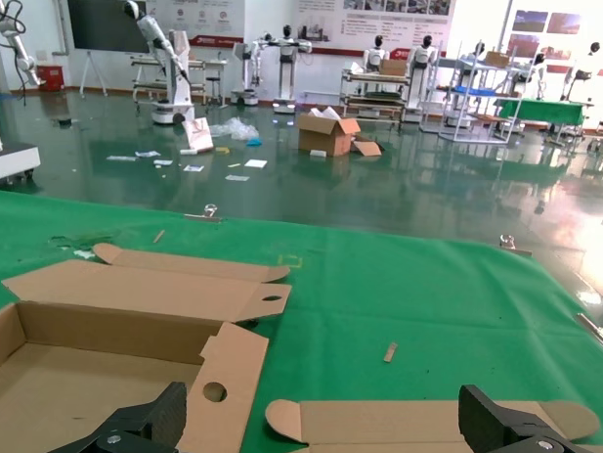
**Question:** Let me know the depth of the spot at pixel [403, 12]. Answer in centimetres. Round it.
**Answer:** approximately 530 cm

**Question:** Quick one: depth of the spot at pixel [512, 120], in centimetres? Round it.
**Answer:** approximately 478 cm

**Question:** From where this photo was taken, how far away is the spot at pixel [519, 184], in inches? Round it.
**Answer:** approximately 142 in

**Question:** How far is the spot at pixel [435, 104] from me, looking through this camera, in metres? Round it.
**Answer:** approximately 5.51 m

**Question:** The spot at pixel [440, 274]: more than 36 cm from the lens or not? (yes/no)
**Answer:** yes

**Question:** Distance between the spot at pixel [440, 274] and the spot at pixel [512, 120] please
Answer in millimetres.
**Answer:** approximately 5026 mm

